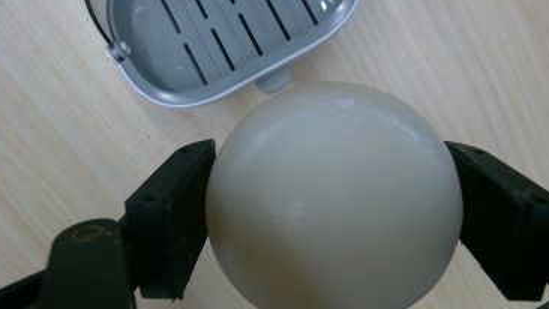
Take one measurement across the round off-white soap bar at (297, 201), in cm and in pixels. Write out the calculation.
Real size ≈ 6.4 cm
Edges: (207, 201), (461, 201)
Size in pixels = 461 - 207 = 254 px
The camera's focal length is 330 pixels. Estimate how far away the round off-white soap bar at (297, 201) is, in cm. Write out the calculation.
Depth = focal length × real size / size in pixels = 330 × 6.4 / 254 = 8.3 cm
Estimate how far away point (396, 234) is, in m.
0.078
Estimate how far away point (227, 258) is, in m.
0.084
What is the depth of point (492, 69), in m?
0.227
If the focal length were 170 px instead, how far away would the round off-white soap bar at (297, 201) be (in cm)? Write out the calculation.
Depth = focal length × real size / size in pixels = 170 × 6.4 / 254 = 4.3 cm
